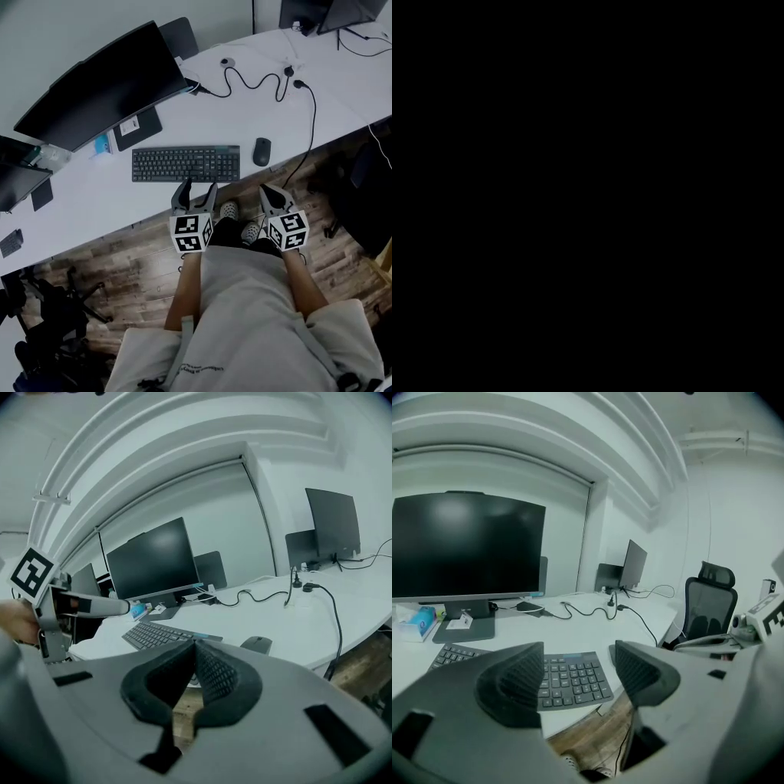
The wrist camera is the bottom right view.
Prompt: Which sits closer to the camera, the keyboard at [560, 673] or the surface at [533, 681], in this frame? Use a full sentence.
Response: Weighing the keyboard at [560, 673] against the surface at [533, 681] for camera distance, the nearer is the surface at [533, 681].

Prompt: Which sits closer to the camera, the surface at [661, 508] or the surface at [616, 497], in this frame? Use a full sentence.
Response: Weighing the surface at [661, 508] against the surface at [616, 497] for camera distance, the nearer is the surface at [616, 497].

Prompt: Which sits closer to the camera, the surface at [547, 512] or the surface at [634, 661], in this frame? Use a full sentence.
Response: Weighing the surface at [547, 512] against the surface at [634, 661] for camera distance, the nearer is the surface at [634, 661].

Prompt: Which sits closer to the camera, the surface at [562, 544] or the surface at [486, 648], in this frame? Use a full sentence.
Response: Weighing the surface at [562, 544] against the surface at [486, 648] for camera distance, the nearer is the surface at [486, 648].

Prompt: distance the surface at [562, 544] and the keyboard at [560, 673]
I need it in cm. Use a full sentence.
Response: The distance from the surface at [562, 544] to the keyboard at [560, 673] is 90.9 cm.

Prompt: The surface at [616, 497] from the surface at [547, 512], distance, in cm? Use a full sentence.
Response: The straight-line distance between the surface at [616, 497] and the surface at [547, 512] is 67.4 cm.

